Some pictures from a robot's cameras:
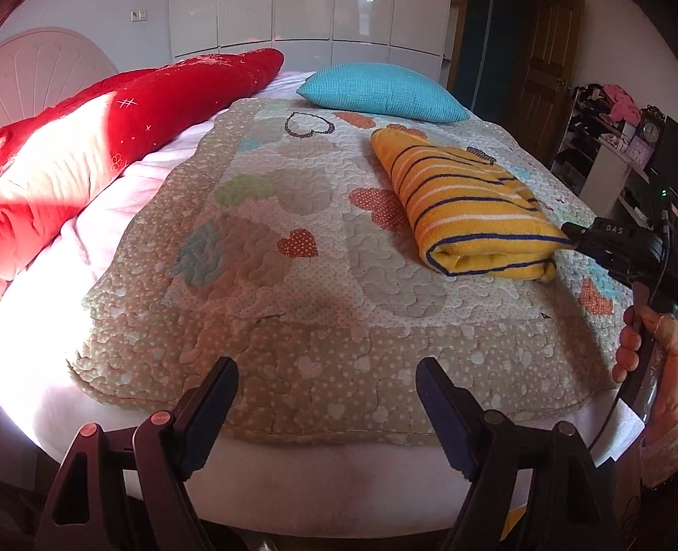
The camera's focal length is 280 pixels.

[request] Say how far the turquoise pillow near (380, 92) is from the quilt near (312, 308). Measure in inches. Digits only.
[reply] 22.9
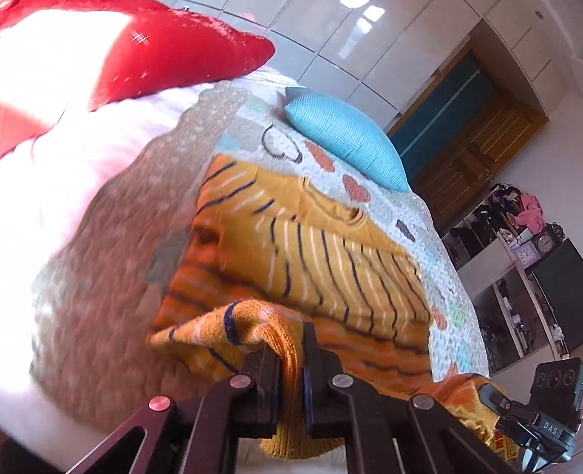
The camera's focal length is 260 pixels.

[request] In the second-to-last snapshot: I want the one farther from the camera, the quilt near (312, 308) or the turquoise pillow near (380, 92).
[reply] turquoise pillow
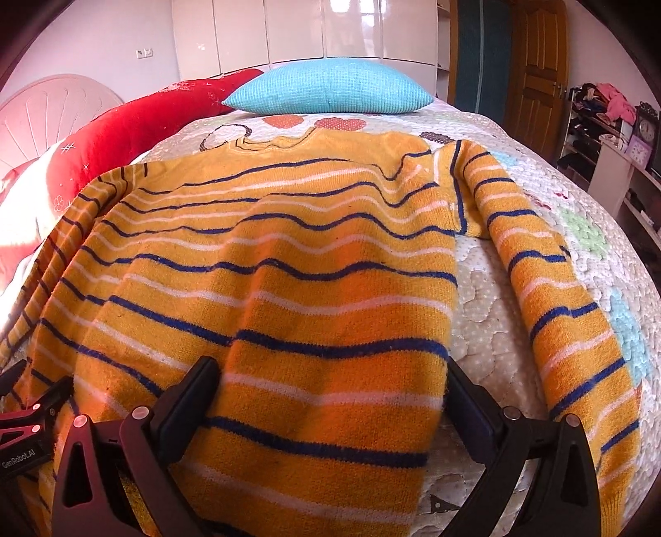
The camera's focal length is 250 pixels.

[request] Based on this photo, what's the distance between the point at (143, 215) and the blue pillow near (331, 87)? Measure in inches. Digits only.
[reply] 16.5
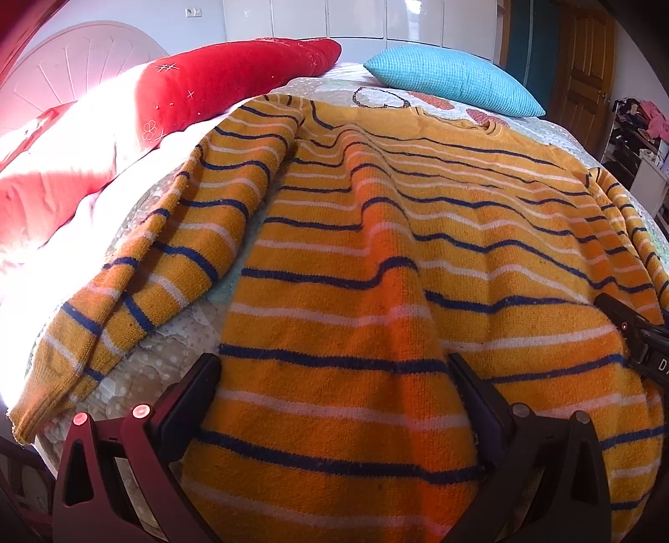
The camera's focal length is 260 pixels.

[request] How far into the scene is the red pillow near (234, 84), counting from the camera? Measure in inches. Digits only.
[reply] 15.0
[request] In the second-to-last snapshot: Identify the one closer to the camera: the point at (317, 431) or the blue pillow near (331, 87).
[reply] point at (317, 431)
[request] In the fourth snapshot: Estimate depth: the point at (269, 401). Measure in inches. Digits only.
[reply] 3.3
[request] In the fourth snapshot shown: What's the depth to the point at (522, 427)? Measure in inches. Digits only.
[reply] 2.1
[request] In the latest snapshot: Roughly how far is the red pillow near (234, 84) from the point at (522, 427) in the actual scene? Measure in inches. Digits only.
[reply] 23.8
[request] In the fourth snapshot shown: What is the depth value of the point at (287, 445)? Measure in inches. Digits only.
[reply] 2.8
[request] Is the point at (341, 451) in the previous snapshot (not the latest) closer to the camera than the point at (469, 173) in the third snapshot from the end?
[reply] Yes
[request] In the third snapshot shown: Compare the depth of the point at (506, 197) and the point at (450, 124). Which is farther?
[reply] point at (450, 124)
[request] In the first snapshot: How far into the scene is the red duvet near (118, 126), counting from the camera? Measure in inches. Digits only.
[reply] 12.7
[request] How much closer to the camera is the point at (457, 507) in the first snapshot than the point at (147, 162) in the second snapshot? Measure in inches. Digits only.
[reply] 7.1
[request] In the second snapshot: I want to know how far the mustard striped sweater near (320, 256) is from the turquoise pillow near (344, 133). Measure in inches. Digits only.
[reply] 16.7
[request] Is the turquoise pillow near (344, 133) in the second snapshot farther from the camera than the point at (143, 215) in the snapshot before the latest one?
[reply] Yes
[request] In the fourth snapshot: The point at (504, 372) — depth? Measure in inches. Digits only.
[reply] 3.3
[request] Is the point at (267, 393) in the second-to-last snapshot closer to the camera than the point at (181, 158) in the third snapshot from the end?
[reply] Yes
